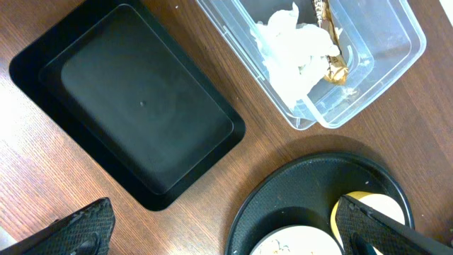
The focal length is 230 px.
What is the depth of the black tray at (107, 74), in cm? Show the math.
Actual span ≈ 28.1 cm
Opposite edges: (59, 22), (198, 177)
Apparent span = sqrt((198 - 59)^2 + (177 - 22)^2) = 208 px
Distance from the camera = focal length * actual span / apparent span = 230 * 28.1 / 208 = 31.1 cm
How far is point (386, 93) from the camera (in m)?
0.418
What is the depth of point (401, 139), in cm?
43.1
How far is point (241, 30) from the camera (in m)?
0.349
